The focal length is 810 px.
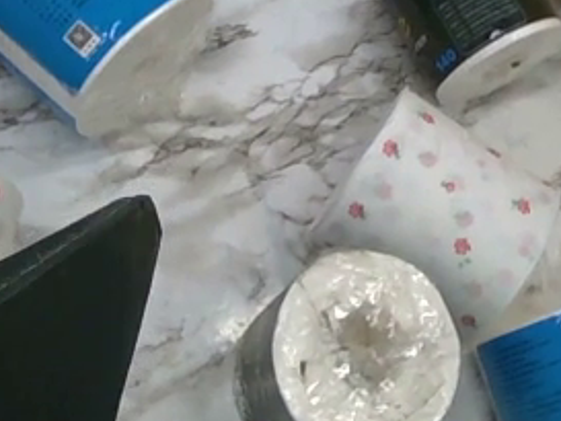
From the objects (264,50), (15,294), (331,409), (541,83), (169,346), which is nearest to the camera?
(15,294)

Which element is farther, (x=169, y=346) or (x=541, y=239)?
(x=169, y=346)

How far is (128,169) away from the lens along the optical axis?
515 millimetres

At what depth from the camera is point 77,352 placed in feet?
0.41

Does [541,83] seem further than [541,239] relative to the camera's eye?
Yes

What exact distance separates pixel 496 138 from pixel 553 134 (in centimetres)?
5.1

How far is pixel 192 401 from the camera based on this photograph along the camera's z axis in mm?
479

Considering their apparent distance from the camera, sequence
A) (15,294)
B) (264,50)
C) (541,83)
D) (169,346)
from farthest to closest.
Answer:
(541,83), (264,50), (169,346), (15,294)

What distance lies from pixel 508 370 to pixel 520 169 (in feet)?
0.38

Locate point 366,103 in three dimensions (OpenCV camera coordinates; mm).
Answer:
(61, -76, 567)

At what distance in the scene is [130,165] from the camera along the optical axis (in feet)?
1.69

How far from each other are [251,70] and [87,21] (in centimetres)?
15.2

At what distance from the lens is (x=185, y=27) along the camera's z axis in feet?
1.55

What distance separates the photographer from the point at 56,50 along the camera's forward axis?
0.43 metres

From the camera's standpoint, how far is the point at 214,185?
0.52m

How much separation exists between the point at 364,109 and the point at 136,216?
16.86 inches

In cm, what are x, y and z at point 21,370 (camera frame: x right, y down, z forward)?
(-3.2, 1.9, 10.9)

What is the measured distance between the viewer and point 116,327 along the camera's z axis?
0.464 feet

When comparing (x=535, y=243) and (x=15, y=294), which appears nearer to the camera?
(x=15, y=294)

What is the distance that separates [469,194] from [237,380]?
16.7 cm

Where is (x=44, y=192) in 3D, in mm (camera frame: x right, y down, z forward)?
(-137, -13, 500)

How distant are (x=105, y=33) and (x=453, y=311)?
0.24m

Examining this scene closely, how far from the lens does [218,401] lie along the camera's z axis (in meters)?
0.48
